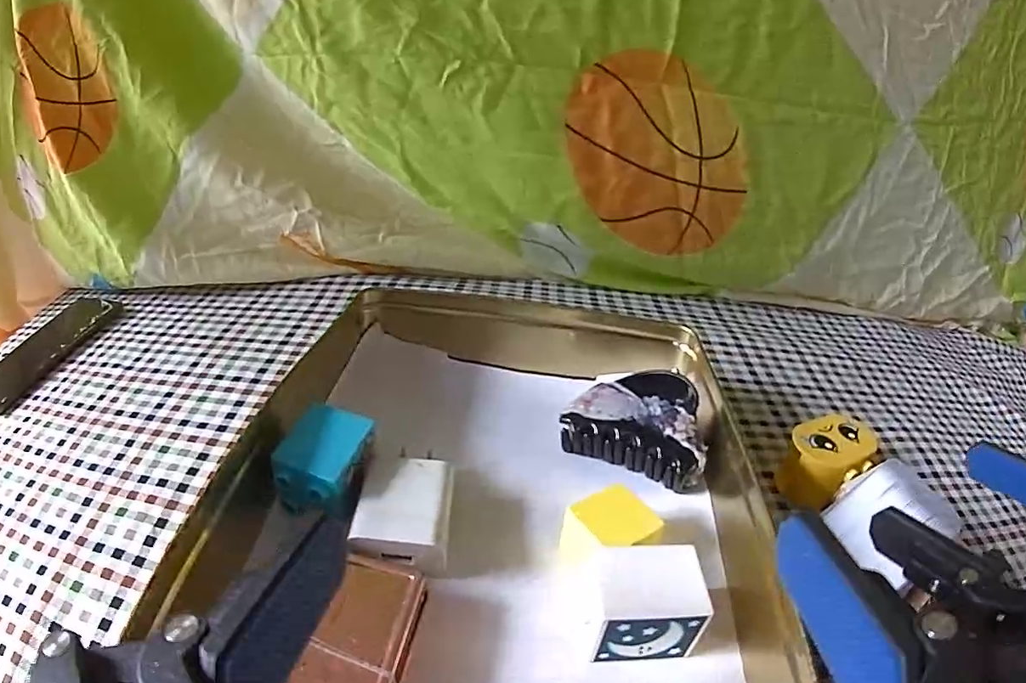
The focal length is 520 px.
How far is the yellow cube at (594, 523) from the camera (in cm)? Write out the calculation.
Physical size ≈ 3.6 cm
Edge pixels: (562, 531), (651, 509)
Apparent size = √((651 - 562)² + (531 - 509)²) = 92 px
Depth = focal length × physical size / apparent size = 520 × 3.6 / 92 = 20.3 cm
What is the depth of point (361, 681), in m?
0.12
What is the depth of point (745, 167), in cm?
37.5
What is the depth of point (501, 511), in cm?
21.9
